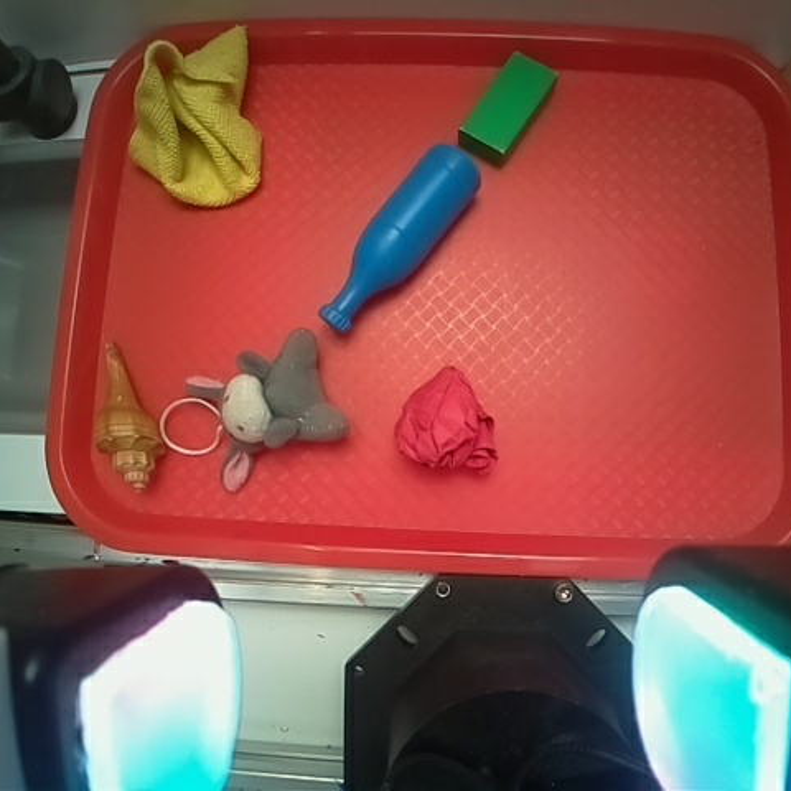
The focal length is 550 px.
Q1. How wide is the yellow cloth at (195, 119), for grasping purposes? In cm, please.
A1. 5.9 centimeters

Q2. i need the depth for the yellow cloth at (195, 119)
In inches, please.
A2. 11.1 inches

